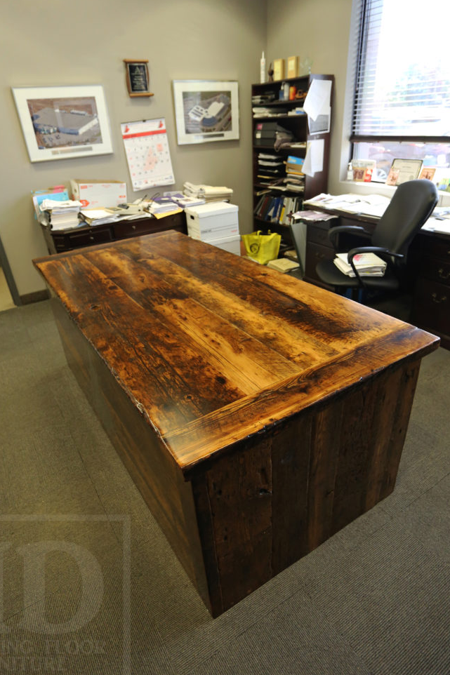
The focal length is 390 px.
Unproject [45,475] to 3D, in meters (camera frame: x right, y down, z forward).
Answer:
(-0.87, 0.67, 1.88)

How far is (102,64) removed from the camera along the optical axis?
341 cm

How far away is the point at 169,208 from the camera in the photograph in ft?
12.3

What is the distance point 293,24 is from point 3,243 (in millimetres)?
3399

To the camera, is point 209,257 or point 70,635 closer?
point 70,635

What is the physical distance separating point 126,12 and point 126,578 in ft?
13.7

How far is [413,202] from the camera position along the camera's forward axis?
8.06 ft

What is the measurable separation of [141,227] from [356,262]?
79.0 inches

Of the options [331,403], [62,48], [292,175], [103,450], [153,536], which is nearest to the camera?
[331,403]

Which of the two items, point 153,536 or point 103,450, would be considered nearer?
point 153,536

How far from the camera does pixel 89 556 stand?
1.51 m

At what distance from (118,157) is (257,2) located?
212 cm

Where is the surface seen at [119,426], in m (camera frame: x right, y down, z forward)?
(-0.46, 0.39, 1.69)

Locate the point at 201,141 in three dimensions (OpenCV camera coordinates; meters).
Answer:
(-0.24, -2.03, 4.10)

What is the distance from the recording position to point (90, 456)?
1.99m

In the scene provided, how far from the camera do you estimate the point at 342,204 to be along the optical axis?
332 cm

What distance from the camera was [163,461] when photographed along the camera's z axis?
3.95 feet

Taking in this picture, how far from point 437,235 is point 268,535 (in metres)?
2.13

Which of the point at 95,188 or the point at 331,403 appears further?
the point at 95,188

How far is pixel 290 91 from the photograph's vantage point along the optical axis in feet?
12.1

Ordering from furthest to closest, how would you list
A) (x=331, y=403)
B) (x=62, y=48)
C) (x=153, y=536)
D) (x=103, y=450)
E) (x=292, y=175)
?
(x=292, y=175)
(x=62, y=48)
(x=103, y=450)
(x=153, y=536)
(x=331, y=403)

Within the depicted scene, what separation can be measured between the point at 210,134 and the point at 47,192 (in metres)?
1.78

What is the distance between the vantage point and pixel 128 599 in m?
1.36
